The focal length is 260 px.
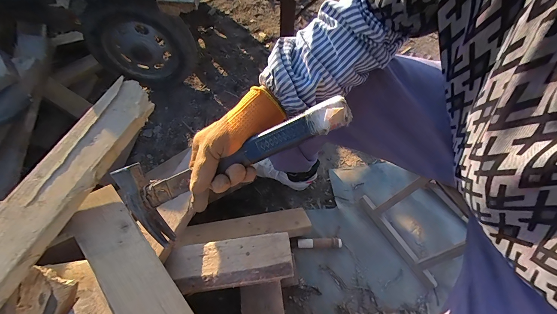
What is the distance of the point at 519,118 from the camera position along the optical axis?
19.8 centimetres

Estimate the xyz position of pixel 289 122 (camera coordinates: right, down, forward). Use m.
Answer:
(0.014, -0.044, 0.333)

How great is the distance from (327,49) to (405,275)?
691 mm

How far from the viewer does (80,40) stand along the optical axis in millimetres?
1159

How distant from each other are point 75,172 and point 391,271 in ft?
2.63

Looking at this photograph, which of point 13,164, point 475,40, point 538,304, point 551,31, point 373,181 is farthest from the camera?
point 373,181

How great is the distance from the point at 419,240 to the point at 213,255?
61.7 cm

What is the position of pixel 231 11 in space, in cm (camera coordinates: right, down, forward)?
(-24.3, -74.4, 133.5)

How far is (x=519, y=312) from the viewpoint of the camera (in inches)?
12.46

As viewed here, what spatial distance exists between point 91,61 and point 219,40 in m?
0.54

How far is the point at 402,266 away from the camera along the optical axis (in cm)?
76.1

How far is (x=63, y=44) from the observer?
43.35 inches

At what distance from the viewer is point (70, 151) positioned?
45.2 centimetres

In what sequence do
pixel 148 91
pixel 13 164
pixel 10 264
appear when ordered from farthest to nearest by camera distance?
pixel 148 91, pixel 13 164, pixel 10 264

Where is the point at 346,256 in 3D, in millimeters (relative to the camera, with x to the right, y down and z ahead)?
(205, 297, 779)

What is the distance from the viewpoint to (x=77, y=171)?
1.451ft

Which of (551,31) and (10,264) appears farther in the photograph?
(10,264)

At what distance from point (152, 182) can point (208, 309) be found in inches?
19.73

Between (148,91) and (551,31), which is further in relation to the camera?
(148,91)

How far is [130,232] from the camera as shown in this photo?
46.7 cm

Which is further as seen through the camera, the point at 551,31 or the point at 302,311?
the point at 302,311

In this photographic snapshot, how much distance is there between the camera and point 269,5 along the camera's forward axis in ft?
4.32

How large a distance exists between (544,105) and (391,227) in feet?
2.32
